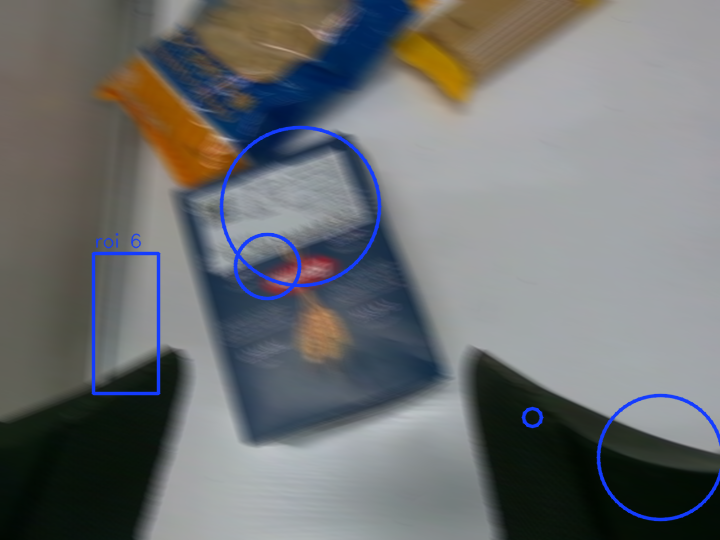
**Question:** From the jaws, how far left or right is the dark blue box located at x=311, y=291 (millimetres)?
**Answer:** left by 16 mm

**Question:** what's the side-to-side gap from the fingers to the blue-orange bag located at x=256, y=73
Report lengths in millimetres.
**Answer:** left by 69 mm

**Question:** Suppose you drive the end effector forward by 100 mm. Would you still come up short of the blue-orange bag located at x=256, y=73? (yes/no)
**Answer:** yes

